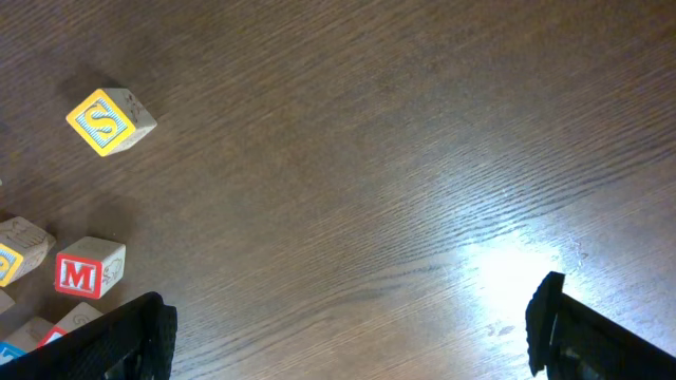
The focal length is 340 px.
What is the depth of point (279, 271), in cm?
27.3
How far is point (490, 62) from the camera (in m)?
0.24
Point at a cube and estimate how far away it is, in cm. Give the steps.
Location: (111, 119)
Edges: (87, 142), (135, 99)
Span in pixels = √((135 - 87)² + (142 - 99)²) = 64 px
Actual span ≈ 4.0 cm
Distance = focal length · actual span / span in pixels = 340 · 4.0 / 64 = 21.2 cm
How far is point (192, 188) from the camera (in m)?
0.25
